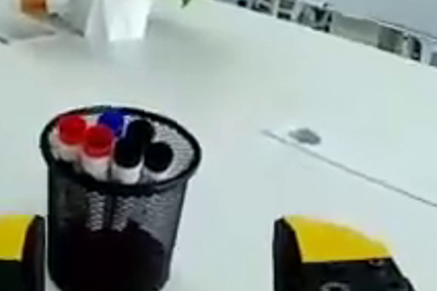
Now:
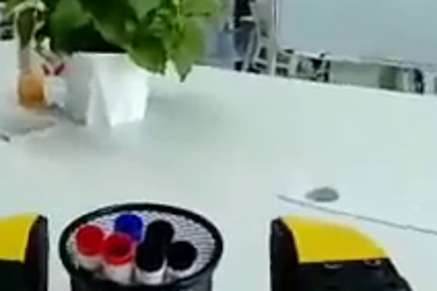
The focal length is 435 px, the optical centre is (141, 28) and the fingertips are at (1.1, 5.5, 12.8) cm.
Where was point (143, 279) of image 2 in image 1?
[118, 176]
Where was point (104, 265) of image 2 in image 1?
[82, 156]
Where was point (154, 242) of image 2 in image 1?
[133, 139]
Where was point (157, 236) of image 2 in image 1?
[138, 134]
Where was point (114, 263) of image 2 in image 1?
[92, 155]
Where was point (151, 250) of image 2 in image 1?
[130, 147]
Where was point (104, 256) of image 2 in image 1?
[83, 147]
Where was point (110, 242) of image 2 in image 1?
[91, 133]
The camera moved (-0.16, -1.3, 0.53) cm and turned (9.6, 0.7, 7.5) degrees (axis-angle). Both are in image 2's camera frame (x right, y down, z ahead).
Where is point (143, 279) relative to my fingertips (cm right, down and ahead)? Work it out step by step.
Same point in image 1: (118, 176)
Lens distortion: too large to triangulate
Depth ≈ 17.6 cm
Right of the camera ≈ 0.1 cm
Down from the camera ≈ 11.5 cm
From the fingertips = (right, down, depth) - fingertips = (0.1, 11.5, 17.6) - (1.1, 5.5, 12.8) = (-1.0, 6.0, 4.8) cm
Between the fingers? no
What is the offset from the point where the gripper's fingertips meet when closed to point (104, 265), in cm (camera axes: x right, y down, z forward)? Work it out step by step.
Same point in image 1: (82, 156)
Lens distortion: too large to triangulate
Depth ≈ 17.7 cm
Right of the camera ≈ -1.7 cm
Down from the camera ≈ 10.8 cm
From the fingertips = (right, down, depth) - fingertips = (-1.7, 10.8, 17.7) - (1.1, 5.5, 12.8) = (-2.8, 5.3, 4.9) cm
Between the fingers? no
